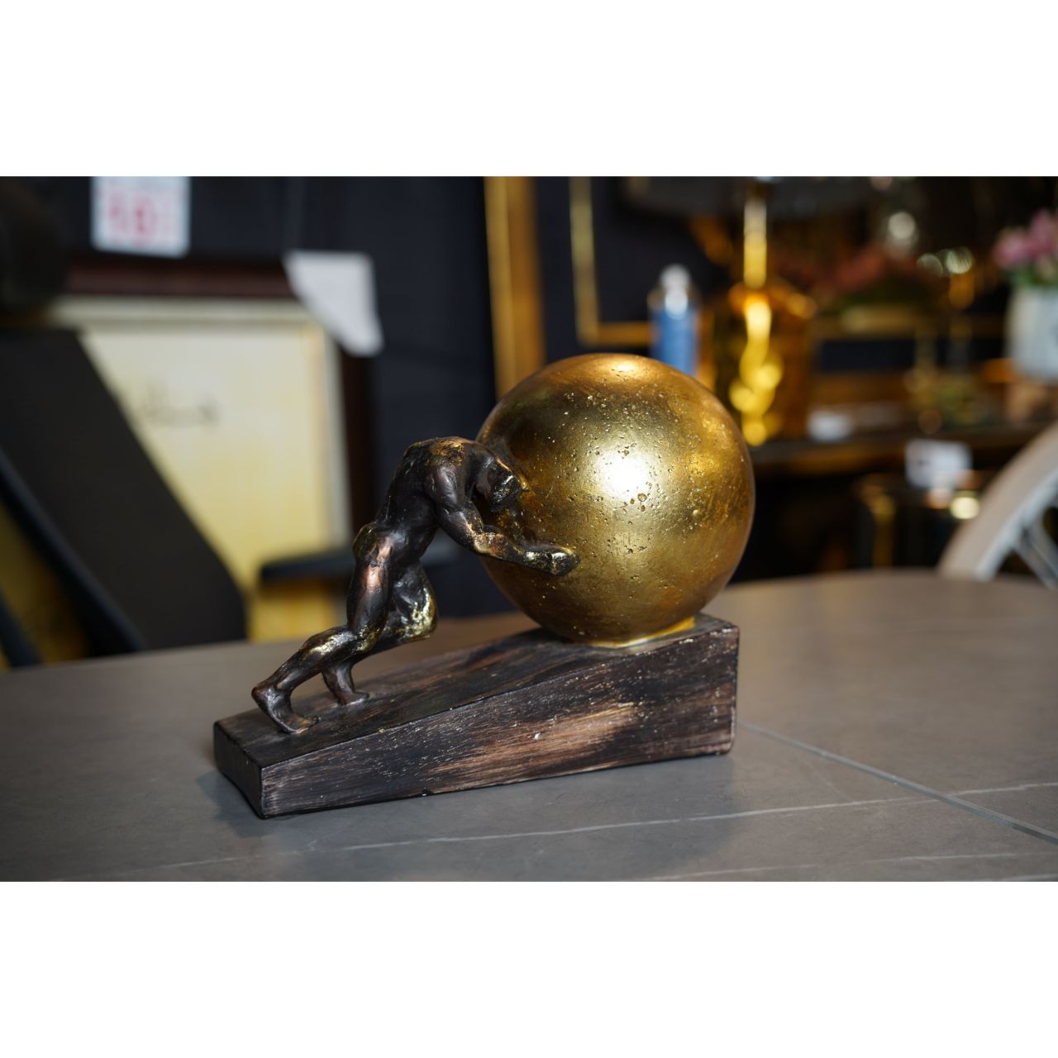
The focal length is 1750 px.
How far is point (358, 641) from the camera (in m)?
0.868
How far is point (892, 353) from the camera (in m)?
3.118
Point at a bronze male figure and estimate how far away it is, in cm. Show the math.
Location: (399, 570)
Opposite edges: (275, 720), (498, 459)
Size in pixels = √((498 - 275)² + (720 - 459)²) = 343 px
True size ≈ 16.9 cm
Distance from the camera = focal length · true size / size in pixels = 1750 · 16.9 / 343 = 86.2 cm
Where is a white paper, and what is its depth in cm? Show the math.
Location: (339, 297)
Opposite edges: (304, 250), (378, 350)
Size in pixels = √((378 - 304)² + (350 - 250)²) = 124 px
True size ≈ 16.2 cm
Distance from the camera = focal length · true size / size in pixels = 1750 · 16.2 / 124 = 228.6 cm
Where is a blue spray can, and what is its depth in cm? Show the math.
Location: (675, 320)
Opposite edges: (671, 264), (681, 370)
Size in pixels = √((681 - 671)² + (370 - 264)²) = 106 px
True size ≈ 14.8 cm
Distance from the camera = focal length · true size / size in pixels = 1750 · 14.8 / 106 = 244.3 cm
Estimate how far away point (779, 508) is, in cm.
274.9
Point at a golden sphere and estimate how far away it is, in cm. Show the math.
Location: (621, 495)
Opposite edges: (598, 354), (645, 637)
Size in pixels = √((645 - 598)² + (637 - 354)²) = 287 px
True size ≈ 14.2 cm
Distance from the camera = focal length · true size / size in pixels = 1750 · 14.2 / 287 = 86.6 cm
